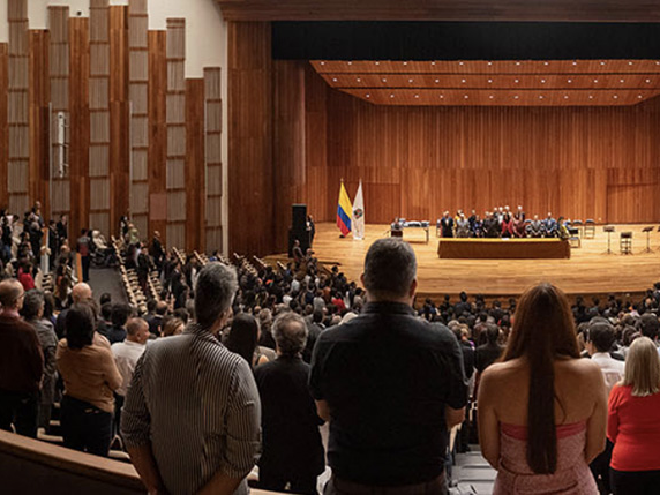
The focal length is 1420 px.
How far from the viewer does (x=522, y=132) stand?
3586cm

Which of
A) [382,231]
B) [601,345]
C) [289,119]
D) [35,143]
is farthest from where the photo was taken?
[382,231]

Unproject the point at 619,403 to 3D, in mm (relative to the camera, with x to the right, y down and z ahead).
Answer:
(967, 525, 4692)

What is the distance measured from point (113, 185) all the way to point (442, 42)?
665 centimetres

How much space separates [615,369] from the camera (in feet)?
18.8

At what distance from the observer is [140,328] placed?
6.92 m

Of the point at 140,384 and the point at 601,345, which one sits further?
the point at 601,345

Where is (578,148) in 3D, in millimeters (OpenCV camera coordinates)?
(6289, -2524, 35582)

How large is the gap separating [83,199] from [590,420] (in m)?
21.6

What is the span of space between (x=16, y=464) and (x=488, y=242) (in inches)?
859

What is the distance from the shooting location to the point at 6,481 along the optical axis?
4.94 m

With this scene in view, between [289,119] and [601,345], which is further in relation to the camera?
[289,119]

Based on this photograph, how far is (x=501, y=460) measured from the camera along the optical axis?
3709 millimetres

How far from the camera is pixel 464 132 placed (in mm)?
35984

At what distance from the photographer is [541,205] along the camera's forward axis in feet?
118

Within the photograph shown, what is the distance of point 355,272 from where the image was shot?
25.1 metres

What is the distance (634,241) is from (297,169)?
24.6 feet

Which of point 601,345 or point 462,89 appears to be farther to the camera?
point 462,89

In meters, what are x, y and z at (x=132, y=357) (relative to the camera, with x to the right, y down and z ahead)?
(-0.92, 0.51, 6.82)

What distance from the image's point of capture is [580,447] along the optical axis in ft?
12.1

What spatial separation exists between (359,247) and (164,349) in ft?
80.9

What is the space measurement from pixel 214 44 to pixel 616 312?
1138 cm

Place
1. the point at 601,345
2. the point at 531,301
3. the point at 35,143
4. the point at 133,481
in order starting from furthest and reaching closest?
1. the point at 35,143
2. the point at 601,345
3. the point at 133,481
4. the point at 531,301
